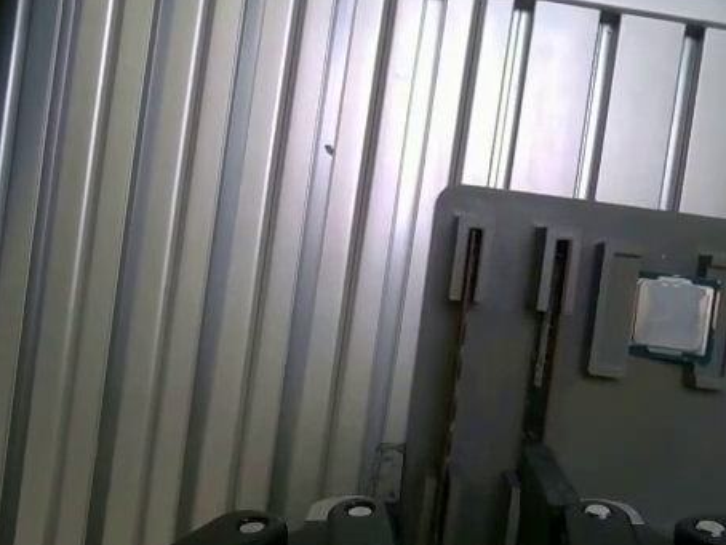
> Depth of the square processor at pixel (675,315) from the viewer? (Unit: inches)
10.2
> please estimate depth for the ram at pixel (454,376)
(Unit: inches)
10.7
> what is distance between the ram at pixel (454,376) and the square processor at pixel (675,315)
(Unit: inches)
3.9
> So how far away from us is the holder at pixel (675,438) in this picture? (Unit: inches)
10.6
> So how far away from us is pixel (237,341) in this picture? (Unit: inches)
11.3
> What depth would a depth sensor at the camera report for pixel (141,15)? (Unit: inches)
11.3
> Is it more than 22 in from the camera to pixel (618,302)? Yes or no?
No
